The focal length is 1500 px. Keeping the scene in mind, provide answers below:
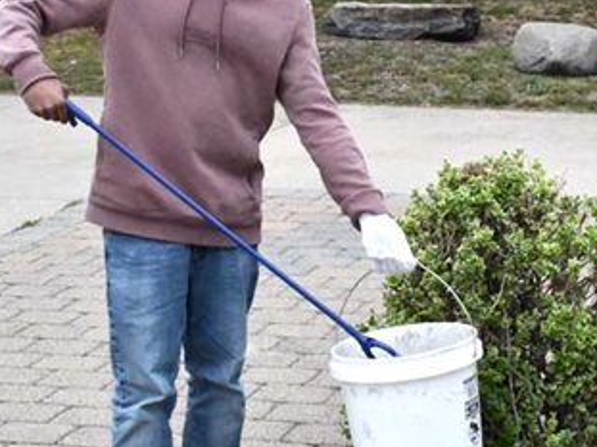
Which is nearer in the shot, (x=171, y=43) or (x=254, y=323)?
(x=171, y=43)

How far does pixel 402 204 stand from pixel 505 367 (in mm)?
4440

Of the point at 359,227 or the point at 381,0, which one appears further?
the point at 381,0

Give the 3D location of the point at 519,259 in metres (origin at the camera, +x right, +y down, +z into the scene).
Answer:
(0.53, 0.09, 3.61)

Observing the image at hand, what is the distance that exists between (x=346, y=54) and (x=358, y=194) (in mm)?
9338

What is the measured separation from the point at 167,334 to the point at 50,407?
175cm

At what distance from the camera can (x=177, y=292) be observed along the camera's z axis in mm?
3661

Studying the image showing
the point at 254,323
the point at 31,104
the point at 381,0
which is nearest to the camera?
the point at 31,104

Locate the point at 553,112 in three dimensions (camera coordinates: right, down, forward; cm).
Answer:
(186, -81, 1080)

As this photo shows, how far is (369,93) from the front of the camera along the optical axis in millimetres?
11653

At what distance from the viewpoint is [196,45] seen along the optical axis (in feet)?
11.8

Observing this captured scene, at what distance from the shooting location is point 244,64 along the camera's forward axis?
3629 millimetres

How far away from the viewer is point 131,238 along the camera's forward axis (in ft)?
11.9

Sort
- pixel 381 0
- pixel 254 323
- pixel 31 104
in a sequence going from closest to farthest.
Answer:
pixel 31 104
pixel 254 323
pixel 381 0

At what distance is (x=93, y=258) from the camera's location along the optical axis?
24.0 feet

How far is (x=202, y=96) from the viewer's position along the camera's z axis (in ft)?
11.8

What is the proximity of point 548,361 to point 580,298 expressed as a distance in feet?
0.58

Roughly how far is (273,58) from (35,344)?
2.71 meters

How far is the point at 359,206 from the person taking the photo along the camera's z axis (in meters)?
3.54

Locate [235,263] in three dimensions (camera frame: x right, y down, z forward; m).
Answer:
(-0.16, 0.10, 3.76)

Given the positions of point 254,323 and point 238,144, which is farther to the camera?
point 254,323

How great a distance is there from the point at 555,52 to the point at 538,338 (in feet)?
27.5

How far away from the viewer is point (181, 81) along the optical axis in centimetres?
359
